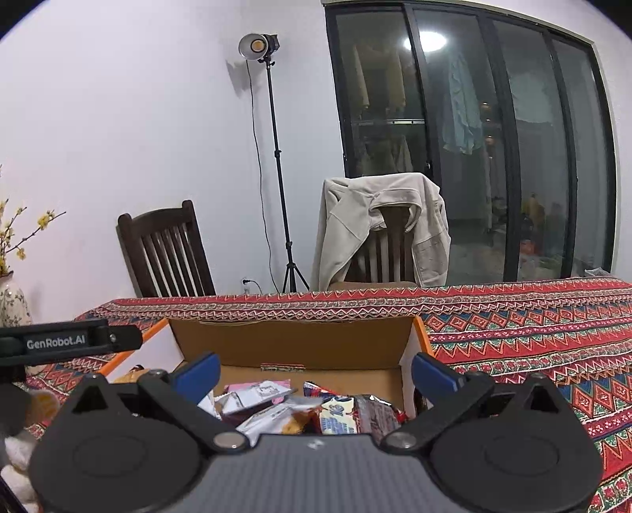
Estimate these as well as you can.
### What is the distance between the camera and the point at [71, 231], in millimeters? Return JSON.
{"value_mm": 551}

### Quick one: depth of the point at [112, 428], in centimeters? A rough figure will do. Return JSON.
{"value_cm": 5}

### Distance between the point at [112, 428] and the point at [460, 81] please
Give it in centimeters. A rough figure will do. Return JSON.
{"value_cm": 249}

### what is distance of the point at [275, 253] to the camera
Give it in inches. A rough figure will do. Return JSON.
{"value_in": 71}

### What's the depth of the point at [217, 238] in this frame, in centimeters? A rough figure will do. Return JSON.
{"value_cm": 131}

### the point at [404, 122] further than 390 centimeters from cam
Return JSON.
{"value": false}

